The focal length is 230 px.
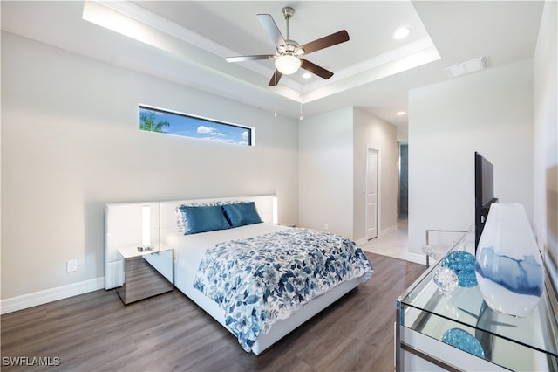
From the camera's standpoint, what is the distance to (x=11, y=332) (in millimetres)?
1979

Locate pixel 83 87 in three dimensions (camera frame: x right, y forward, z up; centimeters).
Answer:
(-236, 272, 118)

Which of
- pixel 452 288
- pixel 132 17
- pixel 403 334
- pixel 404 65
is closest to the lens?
pixel 403 334

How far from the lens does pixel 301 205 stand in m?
5.45

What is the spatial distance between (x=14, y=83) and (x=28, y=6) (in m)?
0.81

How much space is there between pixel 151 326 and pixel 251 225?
5.99ft

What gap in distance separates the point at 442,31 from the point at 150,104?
363 cm

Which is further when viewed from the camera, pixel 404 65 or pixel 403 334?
pixel 404 65

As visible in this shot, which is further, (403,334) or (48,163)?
(48,163)

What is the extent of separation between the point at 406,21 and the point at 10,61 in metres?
4.24

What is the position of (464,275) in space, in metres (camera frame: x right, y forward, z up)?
(1.12, 1.36, -0.54)

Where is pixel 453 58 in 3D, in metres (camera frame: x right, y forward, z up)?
(2.10, 2.71, 1.54)

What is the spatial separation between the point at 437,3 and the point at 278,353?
3.13 m

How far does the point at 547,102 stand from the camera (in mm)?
1818

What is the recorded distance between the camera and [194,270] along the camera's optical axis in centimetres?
238

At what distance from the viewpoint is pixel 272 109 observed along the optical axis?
474 cm

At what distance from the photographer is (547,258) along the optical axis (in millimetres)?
1707

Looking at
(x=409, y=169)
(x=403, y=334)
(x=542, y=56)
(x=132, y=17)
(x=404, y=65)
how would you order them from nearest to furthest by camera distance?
(x=403, y=334) → (x=542, y=56) → (x=132, y=17) → (x=404, y=65) → (x=409, y=169)

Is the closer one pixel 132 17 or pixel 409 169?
pixel 132 17

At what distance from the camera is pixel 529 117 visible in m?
2.74

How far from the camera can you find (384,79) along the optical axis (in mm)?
3338

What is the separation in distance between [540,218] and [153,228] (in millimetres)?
4313

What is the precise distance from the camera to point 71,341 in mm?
1887
